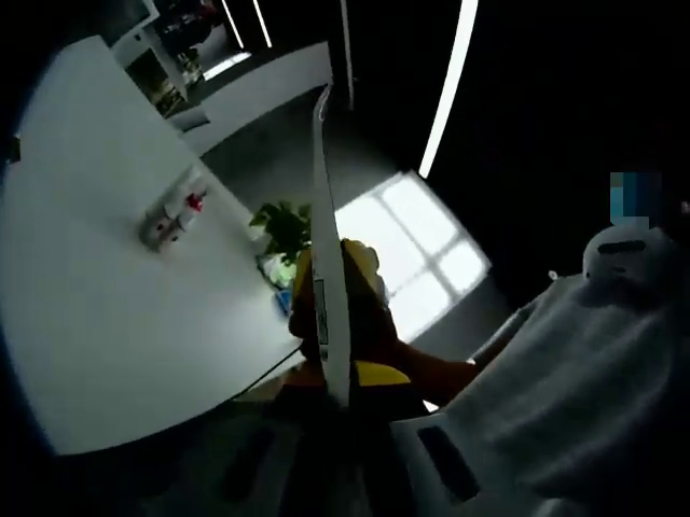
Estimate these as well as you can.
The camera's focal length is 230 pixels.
The depth offset of the potted plant at (283,228) relative to the thin white sheet at (327,259) is 41.2 in.
Along the camera's viewing axis, point (285,224) is 45.5 in out.
Seen from the camera, of point (453,261) and point (274,229) the further one is point (453,261).
The actual distance between point (453,261) and point (285,224) is close to 84.2 in.
The estimated depth of point (180,312) from the camera is 12.9 in.
Comparing point (399,310) and point (284,274), the more distant object is point (399,310).
